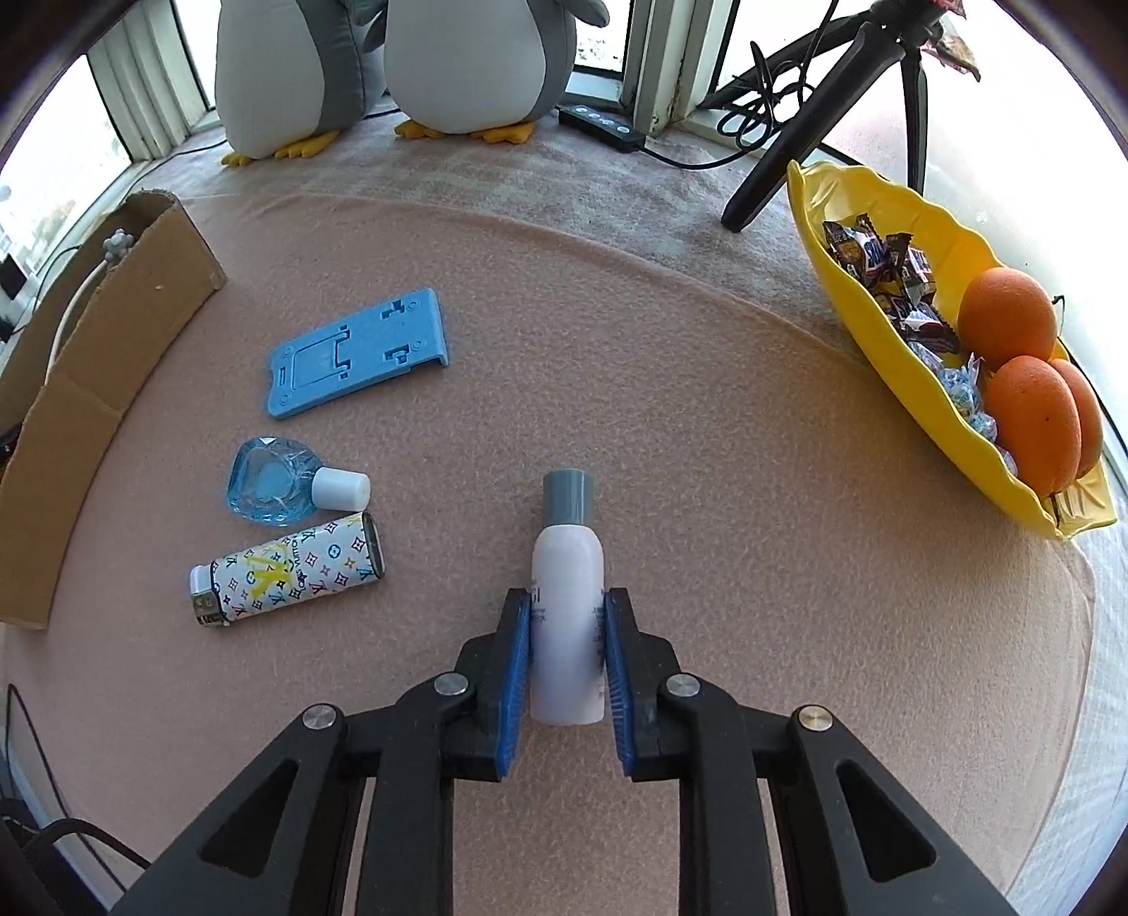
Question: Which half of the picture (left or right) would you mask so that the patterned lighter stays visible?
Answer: right

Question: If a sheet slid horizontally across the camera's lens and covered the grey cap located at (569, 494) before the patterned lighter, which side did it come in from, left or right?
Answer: right

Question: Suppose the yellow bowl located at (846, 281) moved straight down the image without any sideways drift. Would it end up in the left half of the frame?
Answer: no

